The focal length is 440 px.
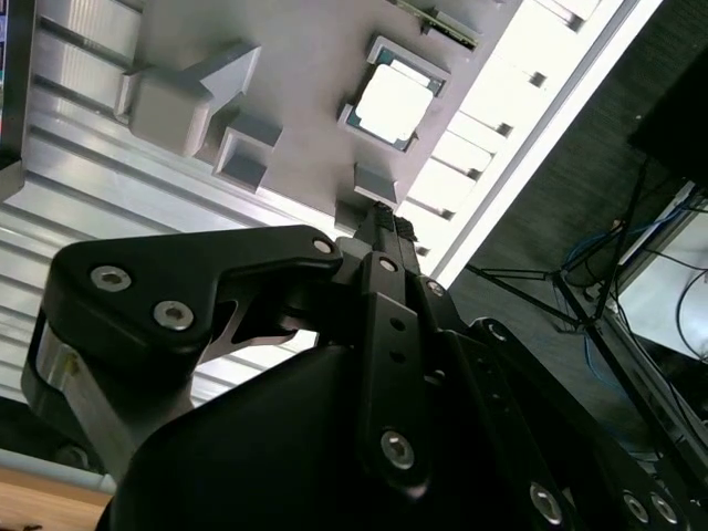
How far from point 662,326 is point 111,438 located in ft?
5.323

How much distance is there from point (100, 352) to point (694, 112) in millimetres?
1397

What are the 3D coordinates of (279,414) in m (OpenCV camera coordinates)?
(-0.011, 0.024, 0.068)

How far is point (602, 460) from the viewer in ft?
0.280

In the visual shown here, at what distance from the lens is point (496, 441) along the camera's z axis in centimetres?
7.2

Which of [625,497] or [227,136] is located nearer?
[625,497]

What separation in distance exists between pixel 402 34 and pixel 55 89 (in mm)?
251

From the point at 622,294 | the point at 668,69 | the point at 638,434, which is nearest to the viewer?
the point at 668,69

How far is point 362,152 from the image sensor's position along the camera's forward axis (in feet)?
1.090

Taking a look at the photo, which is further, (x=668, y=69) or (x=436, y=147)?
(x=668, y=69)

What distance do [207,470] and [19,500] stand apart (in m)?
1.041

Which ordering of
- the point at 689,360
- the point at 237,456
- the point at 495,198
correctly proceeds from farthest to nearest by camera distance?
the point at 689,360 > the point at 495,198 > the point at 237,456

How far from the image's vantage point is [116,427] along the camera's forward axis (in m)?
0.064

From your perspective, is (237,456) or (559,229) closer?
(237,456)

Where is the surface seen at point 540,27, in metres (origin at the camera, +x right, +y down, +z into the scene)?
(0.126, -0.158, 0.291)

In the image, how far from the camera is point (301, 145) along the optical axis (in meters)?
0.330

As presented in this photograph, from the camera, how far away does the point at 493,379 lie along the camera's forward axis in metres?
0.088

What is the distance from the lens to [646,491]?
83 millimetres

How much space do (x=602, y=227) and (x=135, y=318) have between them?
1.462 meters

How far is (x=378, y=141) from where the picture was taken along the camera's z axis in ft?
1.033

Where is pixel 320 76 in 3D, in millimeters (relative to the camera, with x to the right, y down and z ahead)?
(-22, -129, 304)

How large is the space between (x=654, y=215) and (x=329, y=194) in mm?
1248

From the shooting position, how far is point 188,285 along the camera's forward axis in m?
0.080
